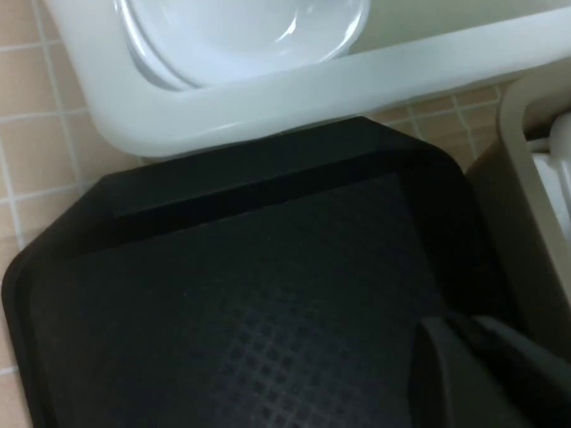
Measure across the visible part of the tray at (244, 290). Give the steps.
Real size ≈ 30.2 cm
Edge pixels: (15, 355), (491, 248)
Size in pixels = √((491 - 15)² + (355 - 248)²) = 488 px
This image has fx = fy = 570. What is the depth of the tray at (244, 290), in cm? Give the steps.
Distance from the camera = focal length × real size / size in pixels = 570 × 30.2 / 488 = 35.3 cm
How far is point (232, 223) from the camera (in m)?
0.36
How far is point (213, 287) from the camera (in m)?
0.35
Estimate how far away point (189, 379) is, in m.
0.33
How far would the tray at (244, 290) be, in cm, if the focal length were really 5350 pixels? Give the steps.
Distance from the camera = focal length × real size / size in pixels = 5350 × 30.2 / 488 = 331.1 cm
